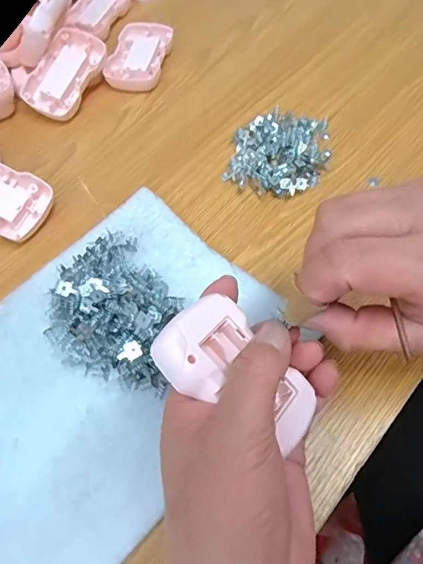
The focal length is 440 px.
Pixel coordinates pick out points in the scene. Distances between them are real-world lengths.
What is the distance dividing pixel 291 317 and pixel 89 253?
17.8cm

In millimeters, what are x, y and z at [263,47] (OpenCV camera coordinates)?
(56, -253, 473)

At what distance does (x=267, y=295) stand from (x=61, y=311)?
14.5cm

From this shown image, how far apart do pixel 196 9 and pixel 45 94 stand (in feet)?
0.682

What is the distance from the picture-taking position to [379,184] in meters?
0.373

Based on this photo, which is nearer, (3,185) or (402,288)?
(402,288)

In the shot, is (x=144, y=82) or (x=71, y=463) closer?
(x=71, y=463)

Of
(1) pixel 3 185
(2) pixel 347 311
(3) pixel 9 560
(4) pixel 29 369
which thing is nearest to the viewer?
(2) pixel 347 311

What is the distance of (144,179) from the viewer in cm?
38.1

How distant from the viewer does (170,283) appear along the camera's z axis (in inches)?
12.50

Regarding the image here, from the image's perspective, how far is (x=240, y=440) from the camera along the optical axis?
0.179 metres

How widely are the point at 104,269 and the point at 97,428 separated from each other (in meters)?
0.108

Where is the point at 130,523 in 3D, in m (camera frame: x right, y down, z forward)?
(-0.046, 0.139, 0.253)

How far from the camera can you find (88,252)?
1.082ft

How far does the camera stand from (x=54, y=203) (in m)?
0.378

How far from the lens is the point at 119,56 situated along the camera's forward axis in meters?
0.451

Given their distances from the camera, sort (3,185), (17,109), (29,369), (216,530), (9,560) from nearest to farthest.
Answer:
1. (216,530)
2. (9,560)
3. (29,369)
4. (3,185)
5. (17,109)

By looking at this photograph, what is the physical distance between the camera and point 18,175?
363mm

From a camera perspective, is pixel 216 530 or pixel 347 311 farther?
pixel 347 311

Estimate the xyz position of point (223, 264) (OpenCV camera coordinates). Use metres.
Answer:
(0.009, -0.013, 0.330)

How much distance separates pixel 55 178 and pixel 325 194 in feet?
0.780

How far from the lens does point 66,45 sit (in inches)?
16.97

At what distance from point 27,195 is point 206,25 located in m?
0.296
